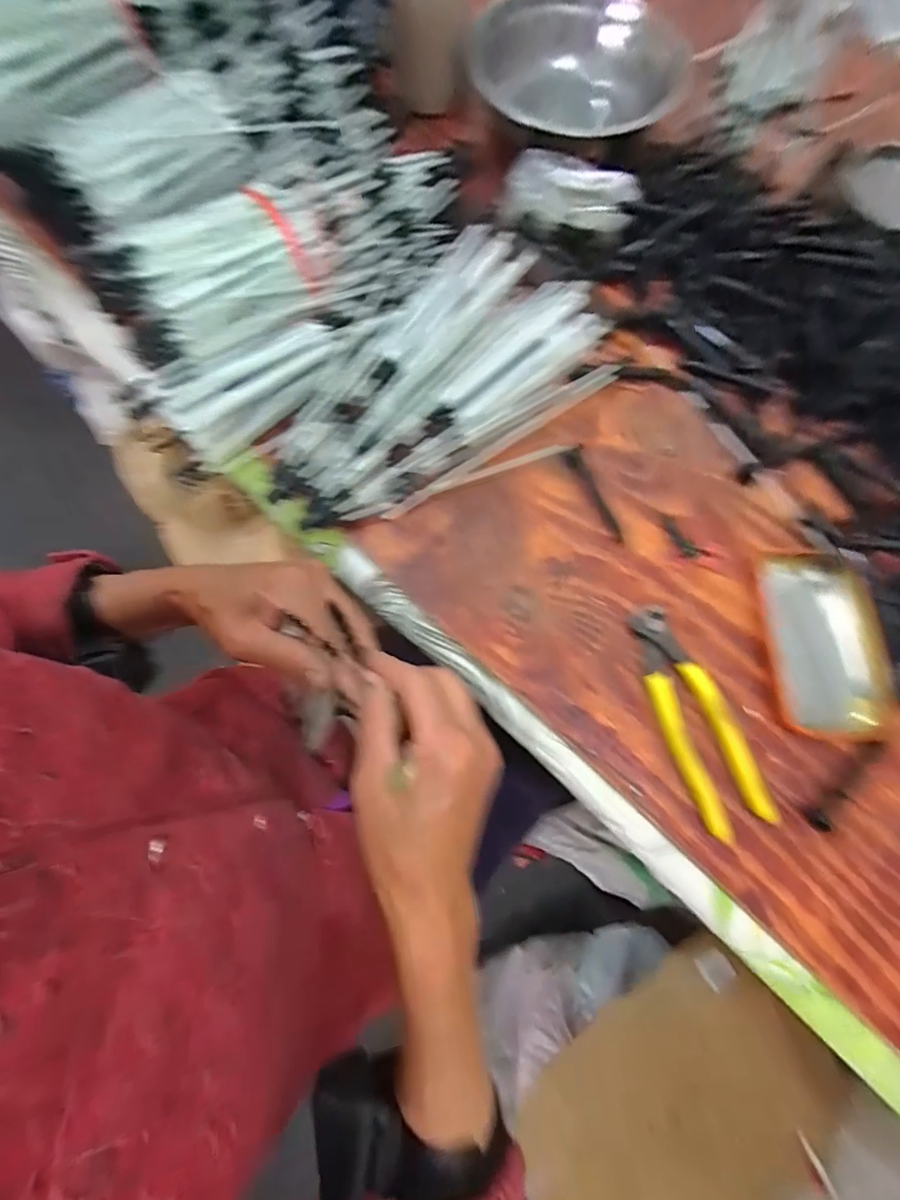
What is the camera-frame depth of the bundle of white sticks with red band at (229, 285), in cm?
41.5
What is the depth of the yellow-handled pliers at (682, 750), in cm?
37.7
